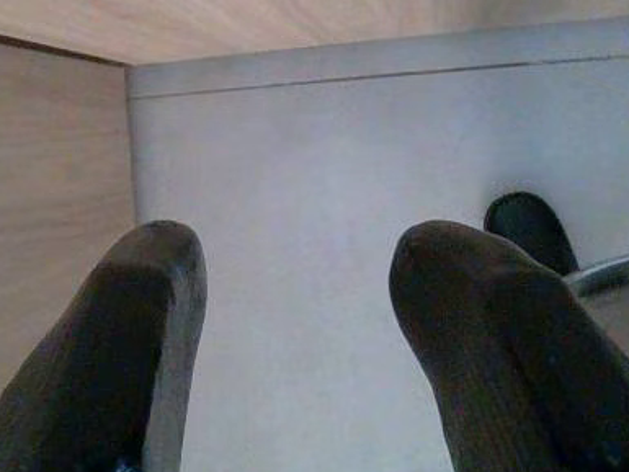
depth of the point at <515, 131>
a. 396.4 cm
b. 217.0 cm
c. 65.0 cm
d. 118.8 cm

c

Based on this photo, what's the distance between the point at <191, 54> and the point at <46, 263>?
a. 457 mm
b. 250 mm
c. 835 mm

b

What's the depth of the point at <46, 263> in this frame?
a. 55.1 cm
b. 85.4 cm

a

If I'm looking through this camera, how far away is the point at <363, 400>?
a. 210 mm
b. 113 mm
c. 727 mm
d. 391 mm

c

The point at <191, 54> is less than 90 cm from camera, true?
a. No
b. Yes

b

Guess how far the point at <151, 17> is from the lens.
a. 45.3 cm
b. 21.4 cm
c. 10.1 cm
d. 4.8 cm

a

